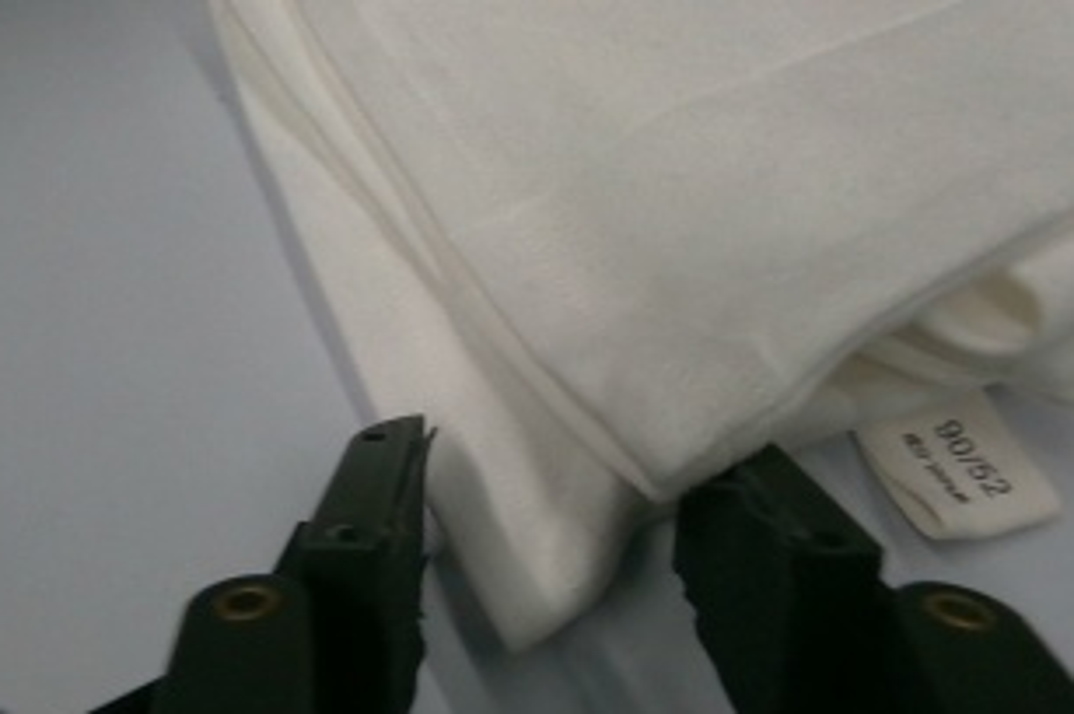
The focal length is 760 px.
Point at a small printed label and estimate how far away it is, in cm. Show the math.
Location: (963, 463)
Edges: (916, 411), (998, 533)
Size in the image = sqrt((998 - 916)**2 + (533 - 411)**2) = 147 px
Real size ~ 2.0 cm
Depth = focal length * real size / size in the image = 760 * 2.0 / 147 = 10.3 cm
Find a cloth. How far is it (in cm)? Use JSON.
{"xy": [718, 194], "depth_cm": 10.3}
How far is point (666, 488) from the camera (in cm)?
7.8
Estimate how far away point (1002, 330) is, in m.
0.090
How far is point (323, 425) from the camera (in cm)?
12.1
